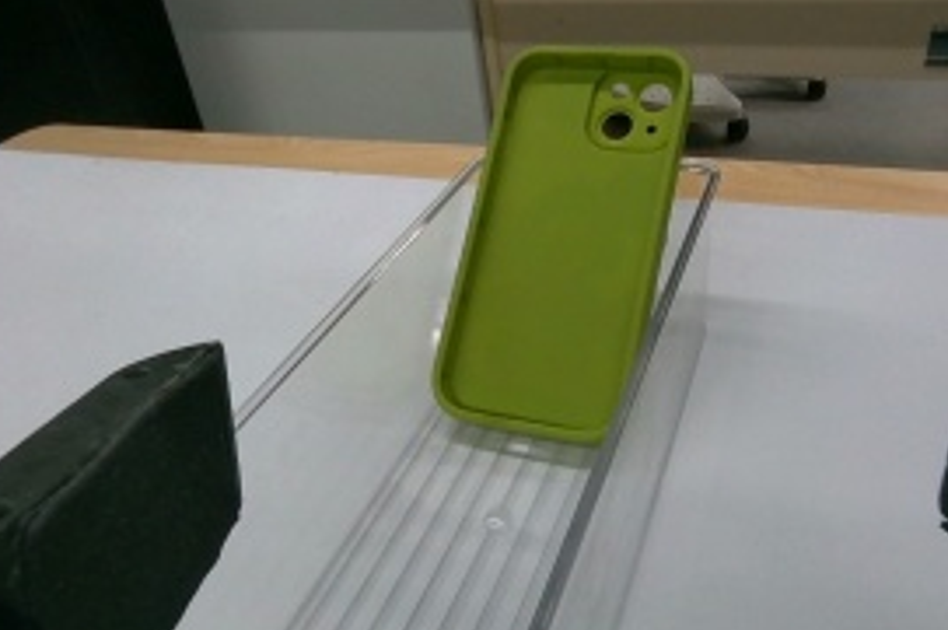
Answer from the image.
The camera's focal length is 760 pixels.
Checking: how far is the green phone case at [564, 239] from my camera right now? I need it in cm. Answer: 29.3 centimetres
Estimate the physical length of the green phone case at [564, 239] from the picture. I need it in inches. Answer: 6.0 inches
